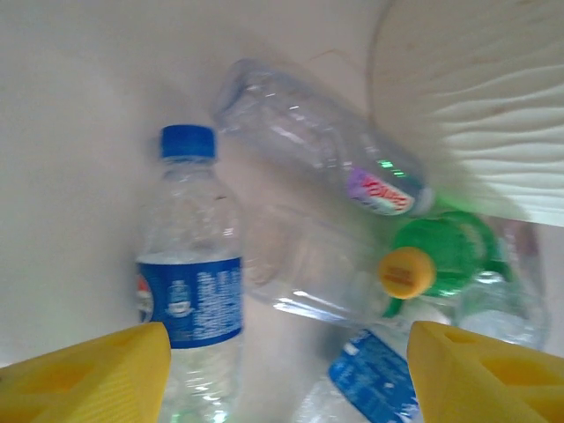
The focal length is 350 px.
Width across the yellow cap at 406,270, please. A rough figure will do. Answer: around 3 centimetres
